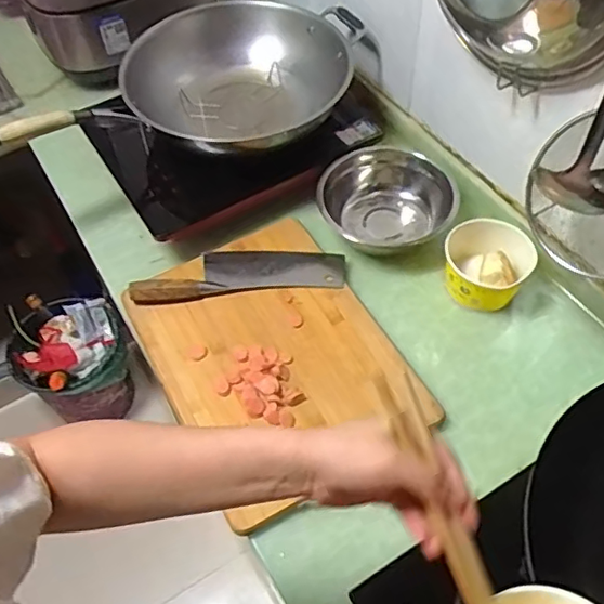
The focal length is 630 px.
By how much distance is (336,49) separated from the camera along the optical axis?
987 mm

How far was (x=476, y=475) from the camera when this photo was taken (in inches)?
27.99

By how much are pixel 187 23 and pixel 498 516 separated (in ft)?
2.799

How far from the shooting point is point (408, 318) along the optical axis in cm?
84.7

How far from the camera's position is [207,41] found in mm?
1013

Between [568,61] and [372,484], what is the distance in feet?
1.765

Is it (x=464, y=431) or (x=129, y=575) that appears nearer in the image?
(x=464, y=431)

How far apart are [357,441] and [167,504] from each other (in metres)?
0.142

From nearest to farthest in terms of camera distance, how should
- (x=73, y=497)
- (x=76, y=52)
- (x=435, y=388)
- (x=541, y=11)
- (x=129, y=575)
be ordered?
(x=73, y=497) → (x=541, y=11) → (x=435, y=388) → (x=76, y=52) → (x=129, y=575)

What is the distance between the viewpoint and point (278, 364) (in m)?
0.779

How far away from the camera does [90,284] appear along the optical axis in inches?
65.92

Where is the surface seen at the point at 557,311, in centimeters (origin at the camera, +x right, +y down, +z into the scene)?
(34.2, 1.2, 84.8)

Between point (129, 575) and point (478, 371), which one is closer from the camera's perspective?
point (478, 371)

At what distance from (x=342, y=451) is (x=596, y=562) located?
1.019 feet

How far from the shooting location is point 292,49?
1031 millimetres

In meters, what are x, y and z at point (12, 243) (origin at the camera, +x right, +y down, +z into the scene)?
(-0.735, -0.150, 1.610)

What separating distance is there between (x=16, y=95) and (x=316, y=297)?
0.758m

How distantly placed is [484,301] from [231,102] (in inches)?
21.24

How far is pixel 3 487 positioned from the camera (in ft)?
1.215

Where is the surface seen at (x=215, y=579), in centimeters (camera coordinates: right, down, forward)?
(-19.6, 63.1, 144.2)

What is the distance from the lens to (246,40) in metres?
1.020

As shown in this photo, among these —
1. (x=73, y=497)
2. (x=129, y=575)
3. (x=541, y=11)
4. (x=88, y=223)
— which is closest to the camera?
(x=73, y=497)

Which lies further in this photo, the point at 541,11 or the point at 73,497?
the point at 541,11
